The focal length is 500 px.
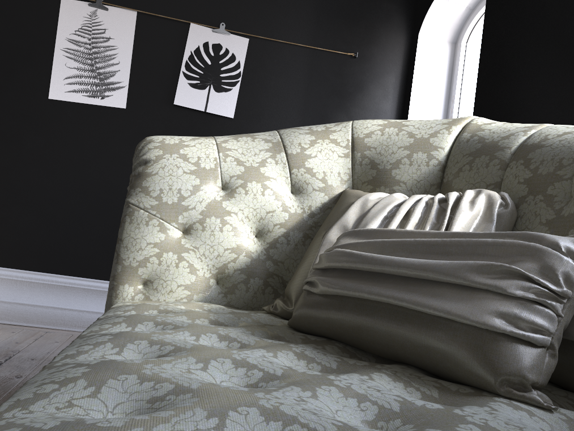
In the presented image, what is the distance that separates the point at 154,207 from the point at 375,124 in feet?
2.48

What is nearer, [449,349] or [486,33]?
[449,349]

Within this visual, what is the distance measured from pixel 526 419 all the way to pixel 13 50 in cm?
348

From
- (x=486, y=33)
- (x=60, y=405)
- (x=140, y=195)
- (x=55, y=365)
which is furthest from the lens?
(x=486, y=33)

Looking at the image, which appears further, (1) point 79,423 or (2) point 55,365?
(2) point 55,365

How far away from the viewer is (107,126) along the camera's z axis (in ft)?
10.6

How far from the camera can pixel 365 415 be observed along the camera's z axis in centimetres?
50

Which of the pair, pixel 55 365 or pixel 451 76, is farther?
pixel 451 76

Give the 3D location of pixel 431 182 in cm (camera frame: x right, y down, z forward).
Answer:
(42, -10, 148)

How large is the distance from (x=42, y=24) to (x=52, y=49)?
0.17m

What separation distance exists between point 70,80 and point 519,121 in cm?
263

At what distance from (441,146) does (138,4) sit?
262cm

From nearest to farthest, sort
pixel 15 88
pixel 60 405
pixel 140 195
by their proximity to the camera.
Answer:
pixel 60 405 → pixel 140 195 → pixel 15 88

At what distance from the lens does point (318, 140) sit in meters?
1.63

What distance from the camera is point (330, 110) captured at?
360 cm

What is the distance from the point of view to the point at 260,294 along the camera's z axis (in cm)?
146

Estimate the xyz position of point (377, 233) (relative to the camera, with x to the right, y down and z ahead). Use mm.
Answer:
(179, 37, 993)

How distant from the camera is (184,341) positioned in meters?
0.71

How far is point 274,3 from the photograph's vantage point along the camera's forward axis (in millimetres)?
3552

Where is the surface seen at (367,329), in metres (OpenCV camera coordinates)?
(0.13, 0.18, 0.80)

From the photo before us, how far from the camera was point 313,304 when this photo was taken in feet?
3.05

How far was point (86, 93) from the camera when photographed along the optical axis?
10.6 ft

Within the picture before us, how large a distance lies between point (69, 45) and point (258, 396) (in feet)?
10.9
